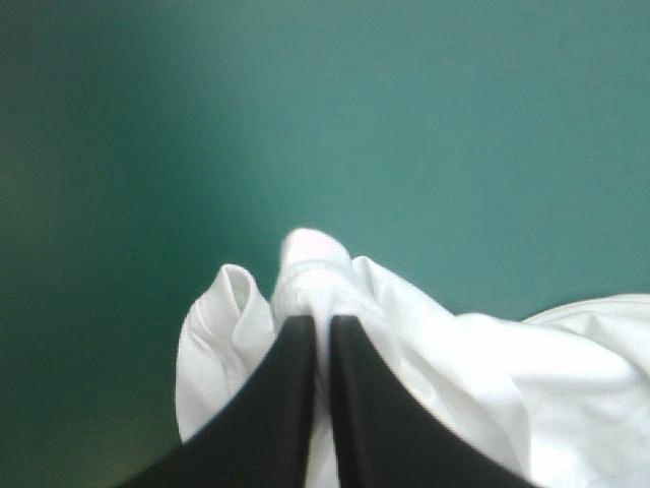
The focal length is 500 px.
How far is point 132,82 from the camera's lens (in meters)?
0.256

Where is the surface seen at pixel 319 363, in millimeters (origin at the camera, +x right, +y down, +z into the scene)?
(0, 32, 113)

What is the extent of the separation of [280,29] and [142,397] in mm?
192

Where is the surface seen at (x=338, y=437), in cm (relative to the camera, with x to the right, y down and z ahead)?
(0.3, 4.2, 9.8)

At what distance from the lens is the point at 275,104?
25.6 cm

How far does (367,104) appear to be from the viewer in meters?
0.256

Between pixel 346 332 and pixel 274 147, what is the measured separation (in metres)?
0.162

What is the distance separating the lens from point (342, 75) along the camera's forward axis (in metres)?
0.258

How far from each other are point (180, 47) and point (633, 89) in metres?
0.233

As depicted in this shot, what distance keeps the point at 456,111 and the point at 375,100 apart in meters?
0.042

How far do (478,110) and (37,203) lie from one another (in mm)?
223

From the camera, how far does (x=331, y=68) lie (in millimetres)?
259

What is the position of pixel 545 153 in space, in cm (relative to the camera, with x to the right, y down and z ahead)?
(11.3, -3.3, 25.3)

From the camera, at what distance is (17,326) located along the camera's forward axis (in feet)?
0.775

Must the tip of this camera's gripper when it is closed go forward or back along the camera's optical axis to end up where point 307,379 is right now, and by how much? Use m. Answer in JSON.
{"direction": "back", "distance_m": 0.027}

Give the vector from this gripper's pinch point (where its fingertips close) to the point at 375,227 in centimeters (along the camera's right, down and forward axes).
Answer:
(2.5, -2.7, 12.6)

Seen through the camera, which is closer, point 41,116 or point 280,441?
point 280,441

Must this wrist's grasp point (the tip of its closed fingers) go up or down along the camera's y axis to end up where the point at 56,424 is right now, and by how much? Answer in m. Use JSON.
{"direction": "down", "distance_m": 0.062}

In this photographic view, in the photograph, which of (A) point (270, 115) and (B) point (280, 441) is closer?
(B) point (280, 441)

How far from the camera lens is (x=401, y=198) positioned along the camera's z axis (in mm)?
249

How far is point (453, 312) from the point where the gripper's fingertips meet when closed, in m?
0.136

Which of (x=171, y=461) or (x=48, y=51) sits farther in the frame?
(x=48, y=51)

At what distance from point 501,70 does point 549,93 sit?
0.088ft

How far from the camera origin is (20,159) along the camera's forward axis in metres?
0.249

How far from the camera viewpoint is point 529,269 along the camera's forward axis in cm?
24.4
